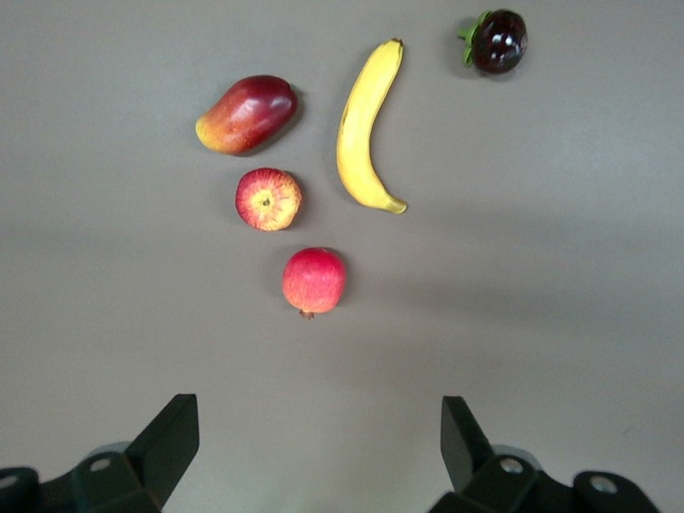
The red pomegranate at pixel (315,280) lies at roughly 47.8 centimetres from the camera.
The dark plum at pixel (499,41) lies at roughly 41.7 centimetres from the camera.
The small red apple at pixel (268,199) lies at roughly 46.0 centimetres from the camera.
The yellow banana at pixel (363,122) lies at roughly 46.0 centimetres from the camera.
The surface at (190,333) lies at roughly 57.6 centimetres from the camera.
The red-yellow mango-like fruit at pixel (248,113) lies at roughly 44.7 centimetres from the camera.
